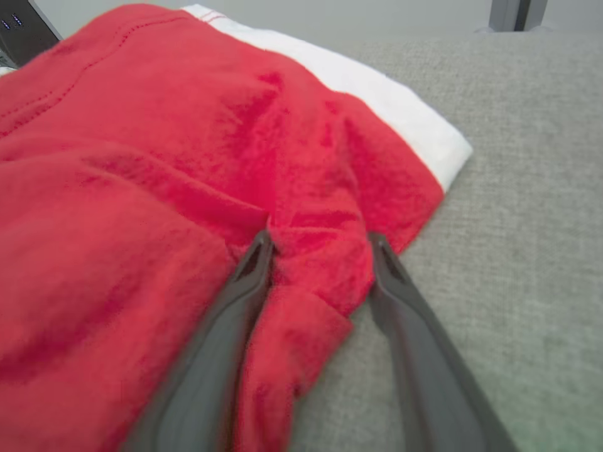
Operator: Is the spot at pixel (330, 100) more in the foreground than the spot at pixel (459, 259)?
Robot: no
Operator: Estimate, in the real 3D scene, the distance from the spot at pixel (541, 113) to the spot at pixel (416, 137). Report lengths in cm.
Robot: ~5cm
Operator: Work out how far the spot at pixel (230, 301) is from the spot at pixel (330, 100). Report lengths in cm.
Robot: ~7cm
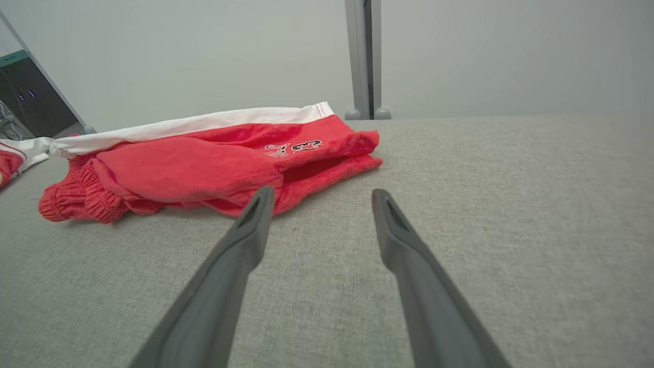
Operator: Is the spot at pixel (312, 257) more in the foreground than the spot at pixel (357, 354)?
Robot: no
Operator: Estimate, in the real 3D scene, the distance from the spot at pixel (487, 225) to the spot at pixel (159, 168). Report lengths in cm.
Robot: ~24cm
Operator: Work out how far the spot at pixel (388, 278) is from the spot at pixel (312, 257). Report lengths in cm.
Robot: ~5cm
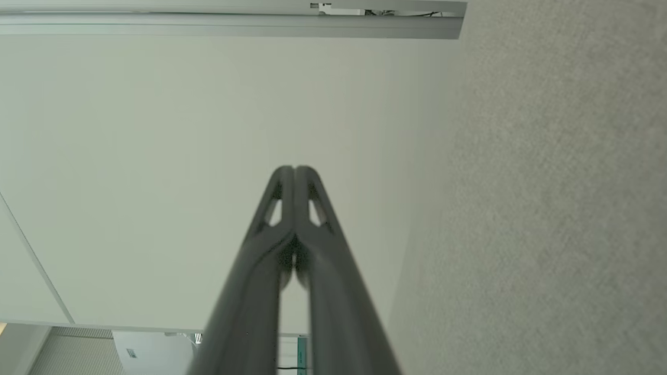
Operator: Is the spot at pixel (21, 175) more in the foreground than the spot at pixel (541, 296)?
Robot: no
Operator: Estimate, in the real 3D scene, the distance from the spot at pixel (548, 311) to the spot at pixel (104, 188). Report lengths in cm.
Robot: ~88cm
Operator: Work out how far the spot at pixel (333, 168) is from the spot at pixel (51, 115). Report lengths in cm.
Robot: ~59cm
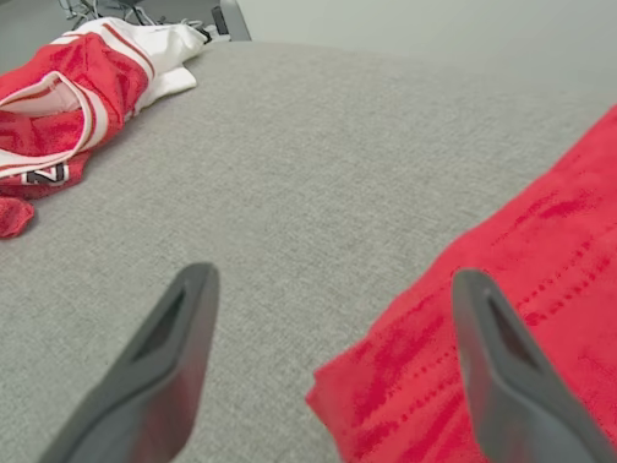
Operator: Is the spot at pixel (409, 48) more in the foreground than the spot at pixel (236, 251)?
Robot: no
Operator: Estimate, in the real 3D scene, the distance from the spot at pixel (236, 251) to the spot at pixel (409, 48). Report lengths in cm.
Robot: ~55cm
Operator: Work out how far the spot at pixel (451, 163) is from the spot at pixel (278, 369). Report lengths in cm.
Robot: ~13cm
